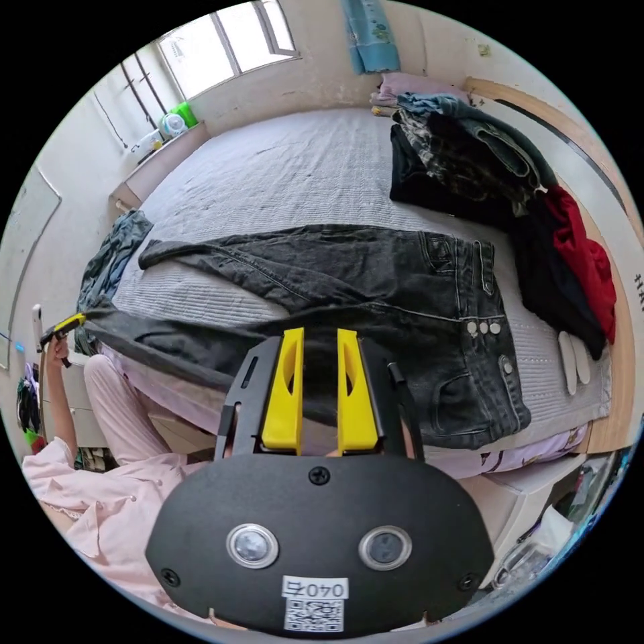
how far between the point at (331, 472) and the black long pants located at (375, 282)
Report lengths in centimetres. Round it.
Roughly 29 centimetres.
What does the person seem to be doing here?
They seem to be handling a pair of trousers laid out on a bed, probably to fold them, using hand-held grippers.
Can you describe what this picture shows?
A fisheye view of a bedroom shows dark jeans spread on a bed with a pale ribbed cover, a pile of other clothes nearby, a window at the back, and a person in pink holding a gripper at the left.
The black long pants located at (375, 282) — depth (centimetres)? Round it.
Roughly 30 centimetres.
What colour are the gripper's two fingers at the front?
The gripper's two fingers are yellow.
How far does the camera sit from the point at (453, 231) (centimetres)? Round it.
Roughly 34 centimetres.
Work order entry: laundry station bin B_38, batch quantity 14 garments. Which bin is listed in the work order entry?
The listed bin is B_38.
